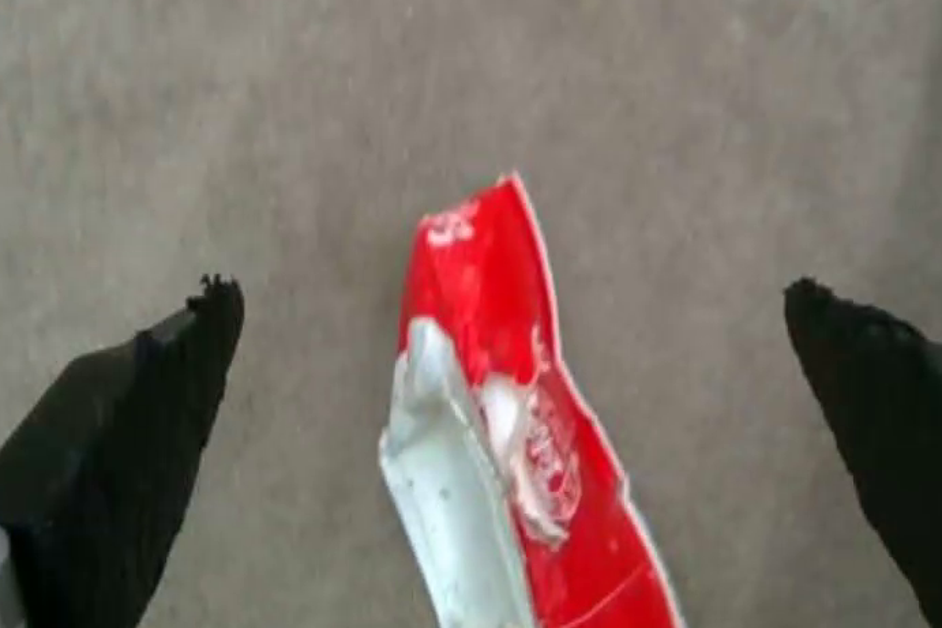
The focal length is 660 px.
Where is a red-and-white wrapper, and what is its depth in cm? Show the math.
Location: (554, 597)
Edge pixels: (400, 513), (605, 437)
Size in the image = √((605 − 400)² + (513 − 437)²) = 219 px
Real size ≈ 8.6 cm
Depth = focal length × real size ÷ size in the image = 660 × 8.6 ÷ 219 = 25.9 cm
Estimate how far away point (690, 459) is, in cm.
28.8
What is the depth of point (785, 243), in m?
0.317
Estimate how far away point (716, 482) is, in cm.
28.6
